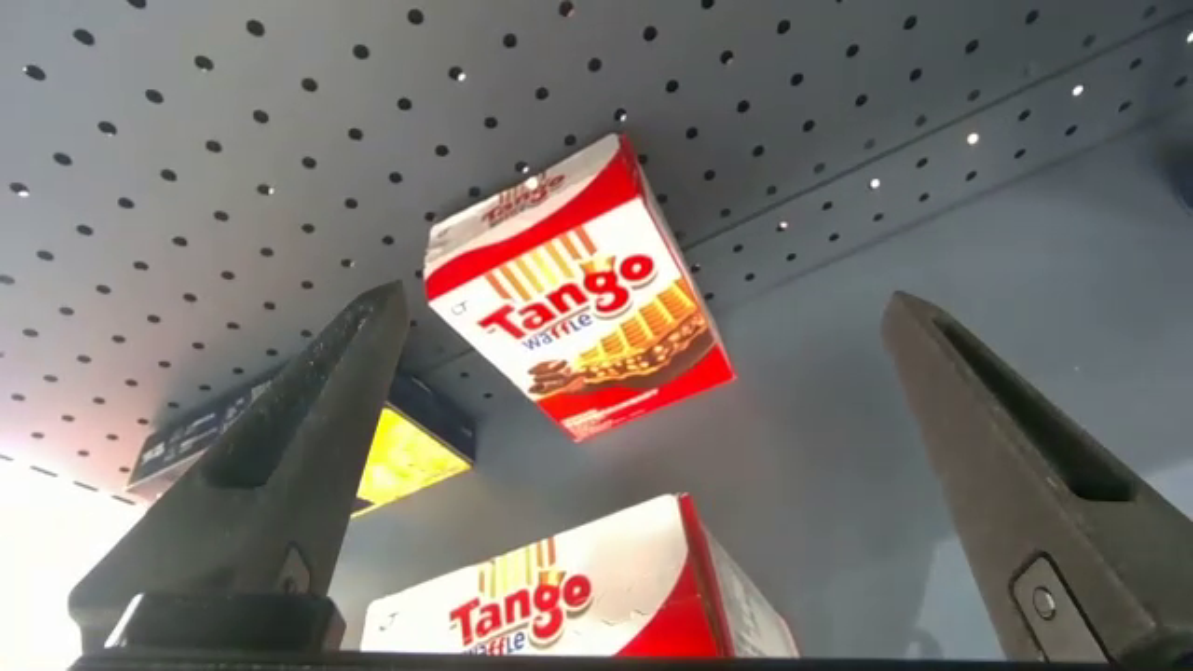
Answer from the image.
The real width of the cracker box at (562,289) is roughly 0.100 m.
